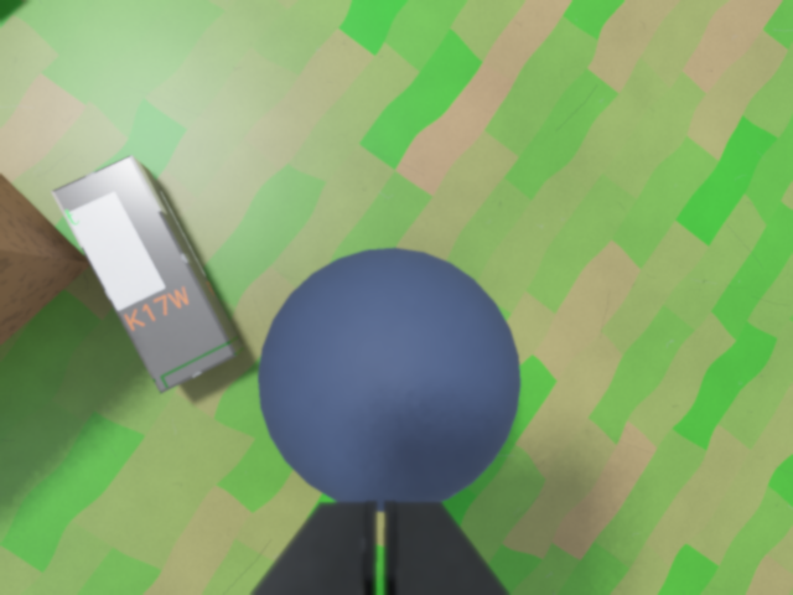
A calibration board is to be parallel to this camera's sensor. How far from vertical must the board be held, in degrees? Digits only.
81

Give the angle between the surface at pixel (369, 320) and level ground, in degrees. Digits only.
36

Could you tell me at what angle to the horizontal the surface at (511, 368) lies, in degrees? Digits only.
54

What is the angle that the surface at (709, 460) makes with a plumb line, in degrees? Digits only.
90

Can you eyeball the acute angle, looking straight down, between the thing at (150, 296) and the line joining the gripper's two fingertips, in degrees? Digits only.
63

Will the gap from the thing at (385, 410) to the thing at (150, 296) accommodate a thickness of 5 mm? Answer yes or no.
Yes.

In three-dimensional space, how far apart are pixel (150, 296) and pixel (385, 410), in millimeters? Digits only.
76

